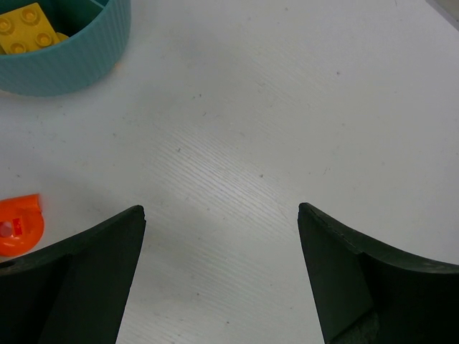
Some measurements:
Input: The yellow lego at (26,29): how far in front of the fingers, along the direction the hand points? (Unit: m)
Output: 0.10
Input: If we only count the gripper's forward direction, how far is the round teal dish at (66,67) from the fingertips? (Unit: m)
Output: 0.09
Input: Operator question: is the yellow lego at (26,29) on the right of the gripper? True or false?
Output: False.
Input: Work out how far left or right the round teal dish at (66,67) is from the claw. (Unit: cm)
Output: left: 10
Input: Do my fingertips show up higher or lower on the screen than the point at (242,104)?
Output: Lower.
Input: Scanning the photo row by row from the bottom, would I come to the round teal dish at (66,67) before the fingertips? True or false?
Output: False.
